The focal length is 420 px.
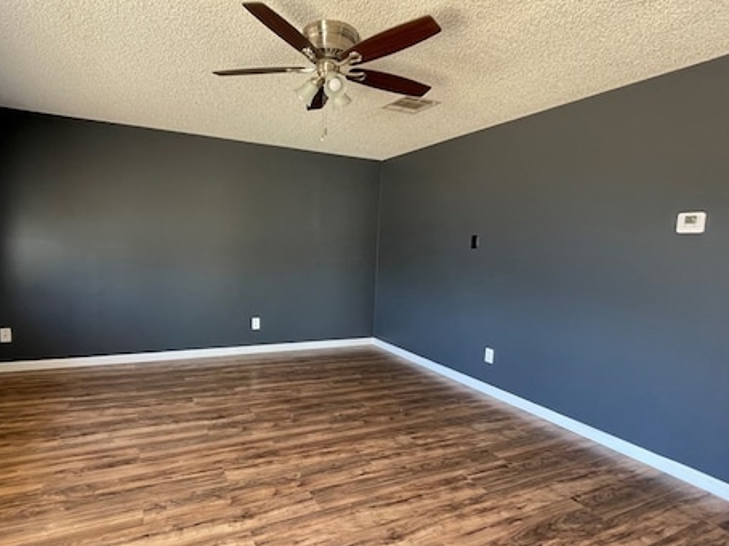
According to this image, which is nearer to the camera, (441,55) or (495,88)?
(441,55)

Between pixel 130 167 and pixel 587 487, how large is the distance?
4.34 metres

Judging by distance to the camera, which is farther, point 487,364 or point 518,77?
point 487,364

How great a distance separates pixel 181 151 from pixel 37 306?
2.00 metres

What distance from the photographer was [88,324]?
12.3 feet

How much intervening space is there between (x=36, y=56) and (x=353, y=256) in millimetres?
3555

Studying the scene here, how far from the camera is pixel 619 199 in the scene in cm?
295

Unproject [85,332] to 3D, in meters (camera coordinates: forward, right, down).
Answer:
(3.73, -2.69, 0.57)

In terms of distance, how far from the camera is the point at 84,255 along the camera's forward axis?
3681mm

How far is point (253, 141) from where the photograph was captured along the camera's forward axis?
4.40 metres

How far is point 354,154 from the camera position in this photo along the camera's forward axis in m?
4.98

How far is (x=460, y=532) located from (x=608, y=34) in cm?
249

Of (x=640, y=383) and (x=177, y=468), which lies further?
(x=640, y=383)

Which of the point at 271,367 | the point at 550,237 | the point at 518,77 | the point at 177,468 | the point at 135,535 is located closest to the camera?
the point at 135,535

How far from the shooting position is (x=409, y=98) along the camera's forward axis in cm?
312

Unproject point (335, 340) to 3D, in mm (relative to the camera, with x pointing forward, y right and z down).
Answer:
(5163, -392, 836)

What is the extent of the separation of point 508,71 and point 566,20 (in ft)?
1.88

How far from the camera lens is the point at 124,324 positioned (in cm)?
390

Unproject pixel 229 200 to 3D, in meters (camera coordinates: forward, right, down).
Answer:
(4.36, -1.46, -0.77)

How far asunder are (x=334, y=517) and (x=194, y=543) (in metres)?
0.64

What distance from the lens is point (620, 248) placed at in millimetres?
2939

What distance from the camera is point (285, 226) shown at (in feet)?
15.5

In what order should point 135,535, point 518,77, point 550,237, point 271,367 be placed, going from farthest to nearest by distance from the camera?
point 271,367 > point 550,237 > point 518,77 > point 135,535
